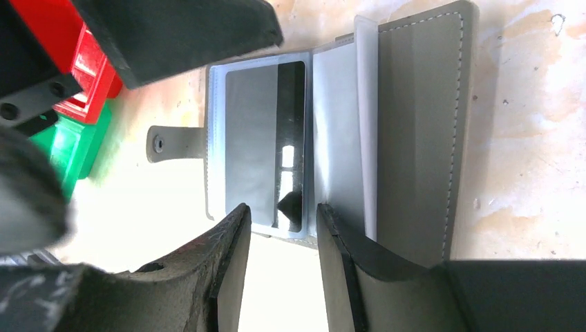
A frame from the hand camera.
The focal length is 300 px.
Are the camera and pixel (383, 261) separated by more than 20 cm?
No
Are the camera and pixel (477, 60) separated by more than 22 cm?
No
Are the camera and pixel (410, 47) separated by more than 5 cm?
Yes
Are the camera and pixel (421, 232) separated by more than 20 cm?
No
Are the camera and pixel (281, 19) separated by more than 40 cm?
No
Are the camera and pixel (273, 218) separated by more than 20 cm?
No
